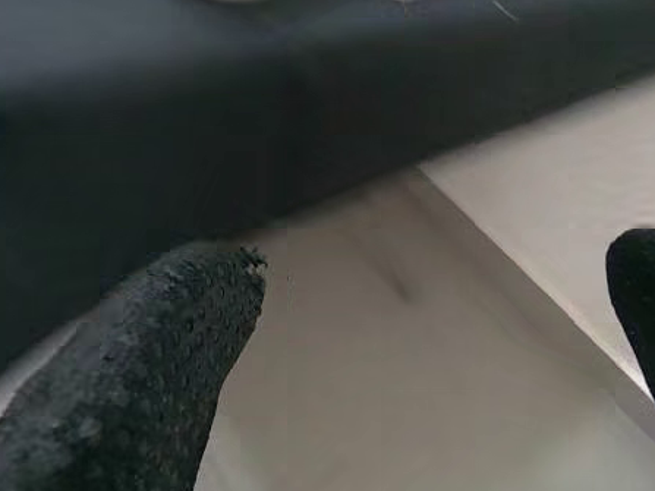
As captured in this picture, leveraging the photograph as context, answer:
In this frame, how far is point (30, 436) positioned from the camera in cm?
6.0

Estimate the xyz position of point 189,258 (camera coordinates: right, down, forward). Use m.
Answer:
(-0.020, 0.002, 0.088)

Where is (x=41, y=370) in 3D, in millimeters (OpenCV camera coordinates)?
(-30, 13, 68)

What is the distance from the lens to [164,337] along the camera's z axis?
72mm

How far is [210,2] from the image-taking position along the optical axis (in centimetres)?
30.4

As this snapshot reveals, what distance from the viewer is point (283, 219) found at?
1.198 ft

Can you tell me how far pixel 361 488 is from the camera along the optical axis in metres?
0.92

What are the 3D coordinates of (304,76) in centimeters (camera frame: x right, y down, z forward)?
(-1.2, -8.6, 30.3)

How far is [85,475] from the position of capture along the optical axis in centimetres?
6.0

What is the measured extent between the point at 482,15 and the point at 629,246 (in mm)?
315

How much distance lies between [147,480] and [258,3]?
0.930ft

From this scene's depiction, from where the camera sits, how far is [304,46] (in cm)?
29.7

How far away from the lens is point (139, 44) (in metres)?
0.27

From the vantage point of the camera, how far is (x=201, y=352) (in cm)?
8.1

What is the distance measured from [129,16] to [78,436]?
10.48 inches
